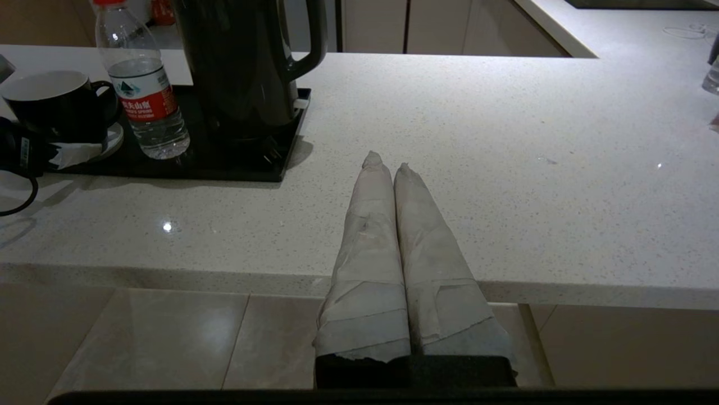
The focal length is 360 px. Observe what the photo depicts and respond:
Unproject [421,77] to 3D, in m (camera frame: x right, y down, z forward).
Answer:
(0.113, -0.234, 0.666)

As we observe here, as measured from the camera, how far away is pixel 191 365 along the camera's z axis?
1090mm

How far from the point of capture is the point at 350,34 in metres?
1.76

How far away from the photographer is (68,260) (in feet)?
1.14

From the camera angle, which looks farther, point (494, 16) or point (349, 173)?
point (494, 16)

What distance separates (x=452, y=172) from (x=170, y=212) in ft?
1.11

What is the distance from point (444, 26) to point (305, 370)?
64.26 inches

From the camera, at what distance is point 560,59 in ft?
2.41

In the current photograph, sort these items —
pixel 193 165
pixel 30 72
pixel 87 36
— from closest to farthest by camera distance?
pixel 193 165 < pixel 30 72 < pixel 87 36

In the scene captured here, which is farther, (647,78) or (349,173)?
(647,78)

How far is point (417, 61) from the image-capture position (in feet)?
2.38

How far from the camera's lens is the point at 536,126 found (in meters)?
0.55

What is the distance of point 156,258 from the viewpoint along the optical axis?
35.4cm

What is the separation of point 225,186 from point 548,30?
969mm

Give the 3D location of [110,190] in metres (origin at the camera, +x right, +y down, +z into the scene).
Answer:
(-0.290, -0.015, 0.413)

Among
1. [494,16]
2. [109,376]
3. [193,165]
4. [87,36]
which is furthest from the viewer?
[87,36]

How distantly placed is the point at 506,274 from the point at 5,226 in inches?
20.39

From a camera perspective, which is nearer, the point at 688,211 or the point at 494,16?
the point at 688,211

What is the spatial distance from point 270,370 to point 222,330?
223 millimetres

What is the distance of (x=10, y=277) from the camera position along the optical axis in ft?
1.16

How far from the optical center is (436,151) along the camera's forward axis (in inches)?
19.65

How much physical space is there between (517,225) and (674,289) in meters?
0.16

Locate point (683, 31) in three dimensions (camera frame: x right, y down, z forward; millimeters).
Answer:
(790, -419, 859)
